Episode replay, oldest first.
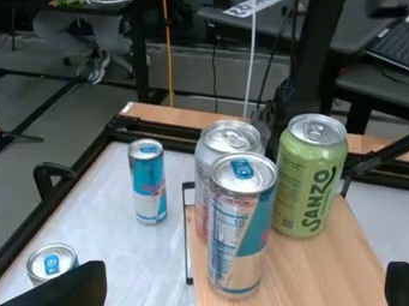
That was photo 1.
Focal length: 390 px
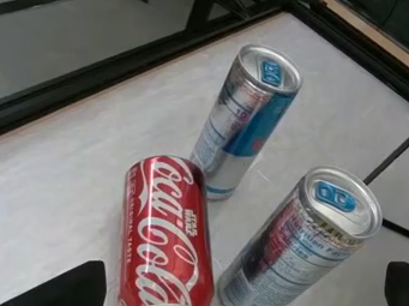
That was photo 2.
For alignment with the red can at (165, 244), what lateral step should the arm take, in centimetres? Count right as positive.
-3.7
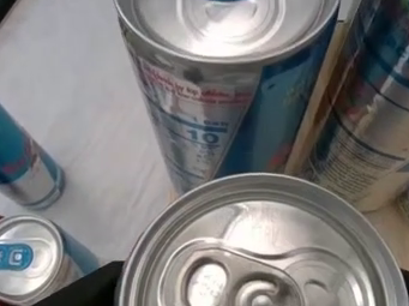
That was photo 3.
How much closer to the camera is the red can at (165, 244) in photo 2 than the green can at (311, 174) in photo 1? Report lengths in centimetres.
11.7
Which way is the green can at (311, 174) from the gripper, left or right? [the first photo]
right
